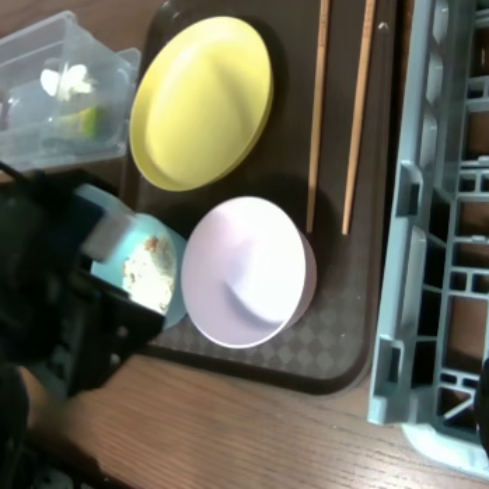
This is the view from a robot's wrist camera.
What is the distance between the camera and the white bowl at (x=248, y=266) (m)? No need to be exact.
Answer: 0.40 metres
What is the distance between the camera and the wooden chopstick at (x=353, y=150) (m)? No need to be exact.
Answer: 0.37 metres
If the jaws kept going straight ahead, would they pass within 0.05 metres of the white bowl?
Answer: nope
Relative to the gripper, how far over to the left or right is the wooden chopstick at (x=353, y=150) (m)? No need to be exact.
Answer: right 0.09 metres
